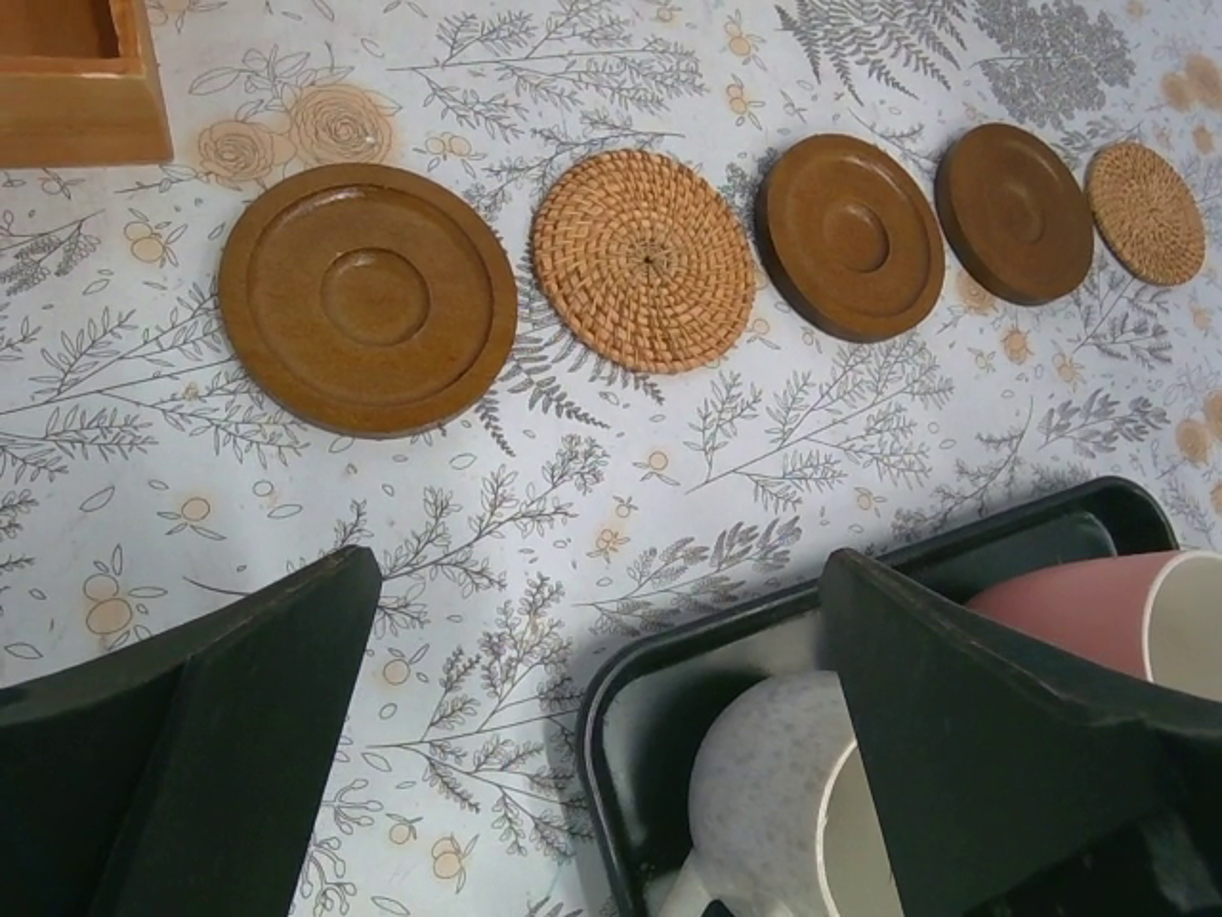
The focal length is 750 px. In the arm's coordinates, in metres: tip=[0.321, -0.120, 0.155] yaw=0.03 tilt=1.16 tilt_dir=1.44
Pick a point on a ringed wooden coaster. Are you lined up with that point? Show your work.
Ringed wooden coaster: at (371, 291)
Spot straight below the gripper: (468, 607)
Offset right in the picture ≈ -0.044 m
Offset up in the picture ≈ 0.118 m
Picture right, in the arm's axes = (cos(yaw), sin(yaw)) = (cos(0.03), sin(0.03)) = (1.000, 0.030)
Picture up, in the arm's axes = (-sin(yaw), cos(yaw)) = (-0.030, 1.000)
Move = offset right × picture right + offset up × picture up = -0.044 × (1.000, 0.030) + 0.118 × (-0.030, 1.000) = (-0.048, 0.117) m
Goal = tip + move = (0.321, -0.120) + (-0.048, 0.117) = (0.273, -0.003) m
Length of the move = √((-0.048)² + 0.117²) = 0.126 m
Lined up (within 0.02 m)? 0.126 ≥ 0.02, so no
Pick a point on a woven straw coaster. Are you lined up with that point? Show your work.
Woven straw coaster: at (642, 256)
Spot straight below the gripper: (468, 607)
Offset right in the picture ≈ 0.068 m
Offset up in the picture ≈ 0.155 m
Picture right, in the arm's axes = (cos(yaw), sin(yaw)) = (cos(0.03), sin(0.03)) = (1.000, 0.030)
Picture up, in the arm's axes = (-sin(yaw), cos(yaw)) = (-0.030, 1.000)
Move = offset right × picture right + offset up × picture up = 0.068 × (1.000, 0.030) + 0.155 × (-0.030, 1.000) = (0.063, 0.157) m
Goal = tip + move = (0.321, -0.120) + (0.063, 0.157) = (0.384, 0.037) m
Length of the move = √(0.063² + 0.157²) = 0.169 m
Lined up (within 0.02 m)? 0.169 ≥ 0.02, so no
